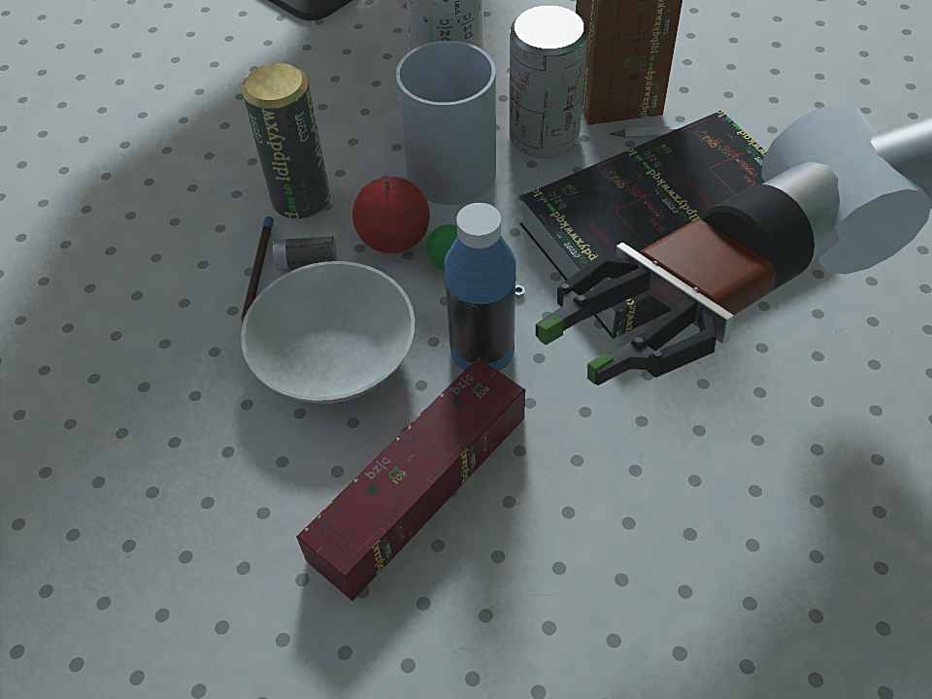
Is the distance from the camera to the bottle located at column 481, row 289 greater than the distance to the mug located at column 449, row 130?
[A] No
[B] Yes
[A]
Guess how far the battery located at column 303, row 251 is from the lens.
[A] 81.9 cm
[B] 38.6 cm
[A]
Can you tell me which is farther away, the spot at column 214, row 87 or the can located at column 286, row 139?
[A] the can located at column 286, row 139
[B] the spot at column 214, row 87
[B]
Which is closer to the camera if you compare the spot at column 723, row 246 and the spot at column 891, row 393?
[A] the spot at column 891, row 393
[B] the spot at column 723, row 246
[B]
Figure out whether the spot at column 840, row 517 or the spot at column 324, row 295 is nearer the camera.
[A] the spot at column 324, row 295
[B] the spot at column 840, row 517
[B]
